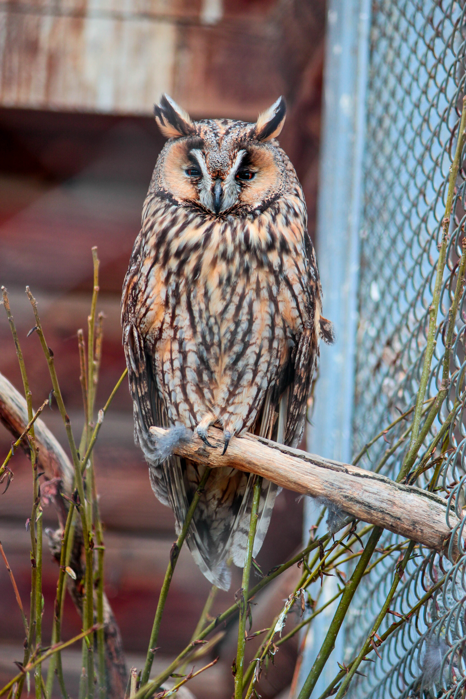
**The tuft of down feather at 169,442 is how far from the camera? Use centimeters. Reply in plain English.**
Close to 62.7 centimetres.

**Quick one: depth of the long-eared owl at 219,316? Use centimeters. Reply in plain English.**
About 66.0 centimetres from the camera.

**Compute the depth of the spot at pixel 368,26 in camera coordinates. Use centimeters. Reply in plain English.**
Approximately 84.9 centimetres.

**Please give distance of the tuft of down feather at 169,442 from the long-eared owl at 219,316. Use centimeters. Reply in plain English.**
Around 9.9 centimetres, point to point.

